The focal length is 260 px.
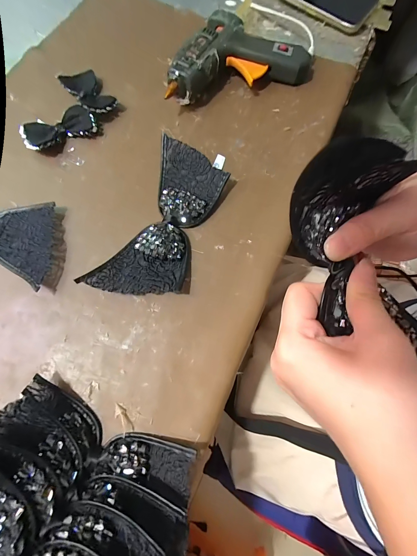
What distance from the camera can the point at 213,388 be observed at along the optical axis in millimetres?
259

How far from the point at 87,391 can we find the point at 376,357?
0.812 ft

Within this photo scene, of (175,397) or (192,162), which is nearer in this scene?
(175,397)

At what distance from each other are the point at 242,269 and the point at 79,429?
8.76 inches

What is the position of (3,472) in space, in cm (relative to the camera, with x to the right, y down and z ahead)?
(-15.3, 14.6, 19.5)

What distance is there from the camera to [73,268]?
296 millimetres

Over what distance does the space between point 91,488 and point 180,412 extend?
0.295 ft

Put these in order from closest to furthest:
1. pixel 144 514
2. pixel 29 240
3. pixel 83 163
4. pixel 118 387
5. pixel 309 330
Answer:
pixel 309 330
pixel 144 514
pixel 118 387
pixel 29 240
pixel 83 163

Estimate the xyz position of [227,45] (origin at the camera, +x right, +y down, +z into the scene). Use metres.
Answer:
(0.026, -0.319, 0.358)

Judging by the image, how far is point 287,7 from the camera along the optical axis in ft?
1.451

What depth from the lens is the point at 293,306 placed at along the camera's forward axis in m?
0.170

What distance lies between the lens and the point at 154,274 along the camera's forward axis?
289mm

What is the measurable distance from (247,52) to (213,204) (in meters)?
0.234

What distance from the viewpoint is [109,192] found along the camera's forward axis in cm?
32.4

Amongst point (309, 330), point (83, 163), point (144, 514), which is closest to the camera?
point (309, 330)

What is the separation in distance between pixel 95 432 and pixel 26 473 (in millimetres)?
55

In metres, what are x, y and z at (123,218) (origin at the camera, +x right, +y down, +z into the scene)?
(-0.102, -0.071, 0.311)

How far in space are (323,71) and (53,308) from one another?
497 millimetres

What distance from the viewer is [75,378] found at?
259mm

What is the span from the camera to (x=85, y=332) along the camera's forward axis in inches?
10.84

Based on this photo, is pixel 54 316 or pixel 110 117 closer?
pixel 54 316

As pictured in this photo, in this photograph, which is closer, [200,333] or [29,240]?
[200,333]

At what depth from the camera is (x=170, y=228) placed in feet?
0.961
